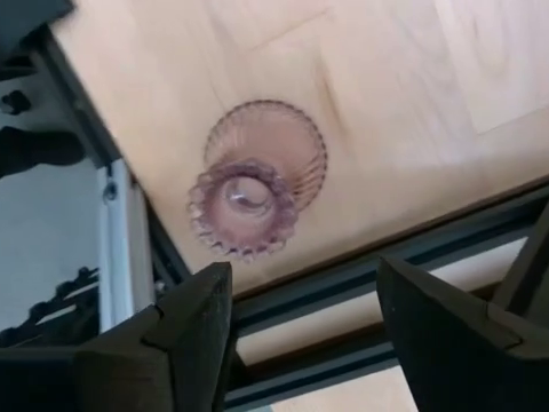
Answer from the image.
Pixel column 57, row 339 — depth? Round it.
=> 12 inches
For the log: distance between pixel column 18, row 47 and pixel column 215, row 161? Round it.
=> 5 inches
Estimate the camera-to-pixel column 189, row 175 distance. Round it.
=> 9 inches
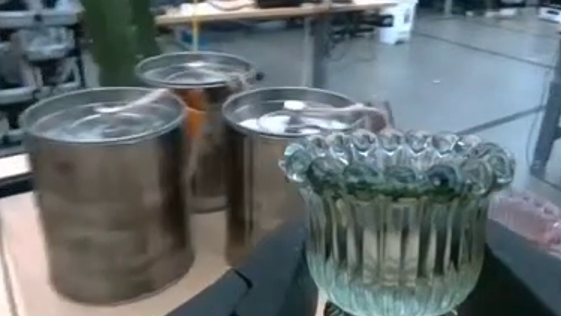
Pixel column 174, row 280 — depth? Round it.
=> 11 inches
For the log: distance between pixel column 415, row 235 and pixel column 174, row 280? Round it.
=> 9 inches
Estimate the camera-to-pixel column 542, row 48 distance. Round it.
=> 201 inches
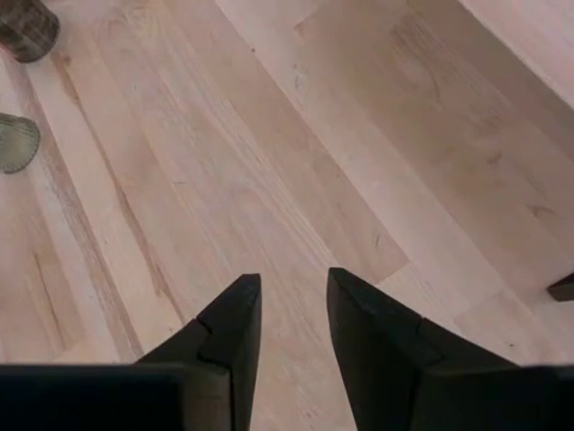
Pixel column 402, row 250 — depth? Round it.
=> 12 inches
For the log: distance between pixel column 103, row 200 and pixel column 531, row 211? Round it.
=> 15 inches
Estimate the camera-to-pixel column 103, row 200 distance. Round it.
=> 15 inches
